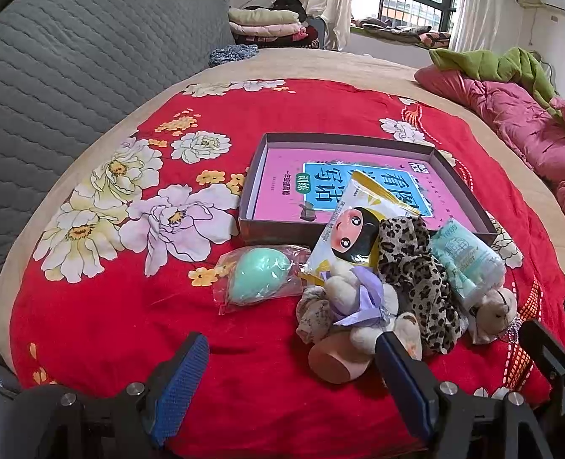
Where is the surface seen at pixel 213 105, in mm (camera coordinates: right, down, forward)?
(-164, -302, 558)

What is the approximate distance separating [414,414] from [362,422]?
0.418 feet

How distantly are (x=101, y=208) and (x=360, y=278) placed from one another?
0.342m

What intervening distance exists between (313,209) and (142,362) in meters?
0.242

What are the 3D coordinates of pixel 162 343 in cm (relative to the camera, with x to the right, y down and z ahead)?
(-10.3, 9.3, 18.7)

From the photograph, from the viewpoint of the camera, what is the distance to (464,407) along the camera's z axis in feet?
0.166

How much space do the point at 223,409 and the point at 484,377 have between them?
0.777ft

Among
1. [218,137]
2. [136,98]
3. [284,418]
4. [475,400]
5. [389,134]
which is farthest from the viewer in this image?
[136,98]

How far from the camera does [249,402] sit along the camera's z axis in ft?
0.524

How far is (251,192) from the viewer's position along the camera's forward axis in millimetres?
305

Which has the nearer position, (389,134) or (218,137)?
(218,137)

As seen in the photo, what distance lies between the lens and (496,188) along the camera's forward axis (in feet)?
1.235

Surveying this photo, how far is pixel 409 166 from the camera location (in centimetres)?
39.1

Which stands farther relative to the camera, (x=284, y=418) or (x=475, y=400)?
(x=284, y=418)

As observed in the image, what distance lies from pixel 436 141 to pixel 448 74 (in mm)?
701

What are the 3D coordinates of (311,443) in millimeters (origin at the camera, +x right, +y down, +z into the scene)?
(21, 159, 145)

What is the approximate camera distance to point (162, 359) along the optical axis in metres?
0.177

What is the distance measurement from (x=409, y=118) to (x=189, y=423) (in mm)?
697

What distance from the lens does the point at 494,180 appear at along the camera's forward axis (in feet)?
1.293

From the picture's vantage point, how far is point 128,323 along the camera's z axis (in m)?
0.197

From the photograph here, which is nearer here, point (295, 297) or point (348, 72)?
point (295, 297)

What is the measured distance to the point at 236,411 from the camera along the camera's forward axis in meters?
0.155

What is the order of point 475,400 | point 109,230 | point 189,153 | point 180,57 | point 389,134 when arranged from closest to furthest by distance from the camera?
point 475,400 < point 109,230 < point 189,153 < point 389,134 < point 180,57
